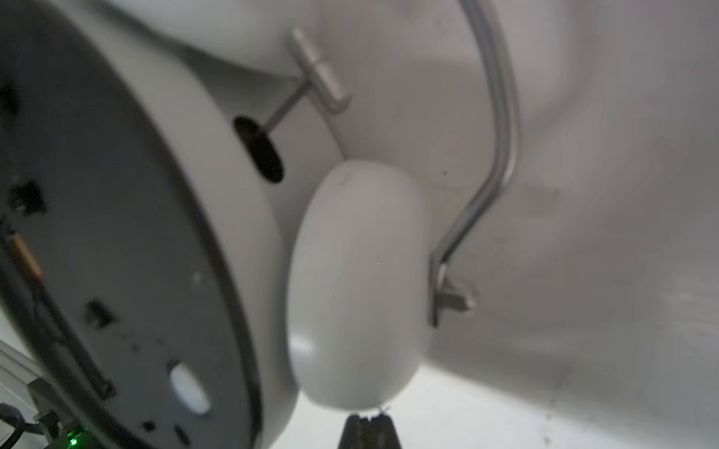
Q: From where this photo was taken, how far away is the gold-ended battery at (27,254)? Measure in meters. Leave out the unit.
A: 0.088
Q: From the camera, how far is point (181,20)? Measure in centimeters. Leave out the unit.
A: 5.5
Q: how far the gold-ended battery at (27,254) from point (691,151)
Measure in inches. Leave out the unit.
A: 5.7
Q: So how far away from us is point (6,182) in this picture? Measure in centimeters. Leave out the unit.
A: 7.9
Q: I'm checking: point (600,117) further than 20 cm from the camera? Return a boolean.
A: False
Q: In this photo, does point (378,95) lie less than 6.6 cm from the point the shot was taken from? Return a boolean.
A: False
